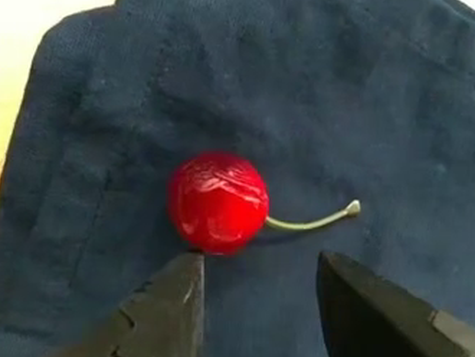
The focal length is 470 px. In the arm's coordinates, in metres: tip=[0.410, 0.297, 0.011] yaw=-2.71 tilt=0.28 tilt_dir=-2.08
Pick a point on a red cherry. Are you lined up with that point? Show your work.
Red cherry: pixel (219, 203)
Spot straight below the gripper: (258, 261)
Gap right in the image ~ -0.014 m
Gap up in the image ~ 0.018 m
Image right, in the arm's axes = (cos(yaw), sin(yaw)) = (cos(-2.71), sin(-2.71)) = (-0.908, -0.418)
Image up, in the arm's axes = (-sin(yaw), cos(yaw)) = (0.418, -0.908)
Move = gap right * image right + gap up * image up = -0.014 * (-0.908, -0.418) + 0.018 * (0.418, -0.908) = (0.020, -0.010) m
New position = tip + move = (0.410, 0.297) + (0.020, -0.010) = (0.430, 0.287) m
Distance to move = sqrt(0.020**2 + (-0.010)**2) = 0.022 m
Lined up (within 0.02 m)? 0.022 >= 0.02, so no
